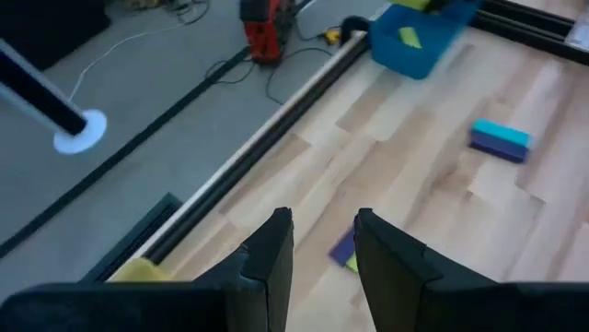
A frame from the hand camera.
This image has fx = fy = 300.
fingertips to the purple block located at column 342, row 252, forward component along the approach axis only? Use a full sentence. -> To be level with the purple block located at column 342, row 252, the gripper must still advance 0.225 metres.
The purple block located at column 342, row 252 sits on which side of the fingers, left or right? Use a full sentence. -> To reach the purple block located at column 342, row 252, the hand has to go right.
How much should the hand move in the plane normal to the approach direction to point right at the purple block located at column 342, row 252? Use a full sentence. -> To line the gripper up with the purple block located at column 342, row 252 in its own frame, it should move 0.047 metres to the right and 0.174 metres down.
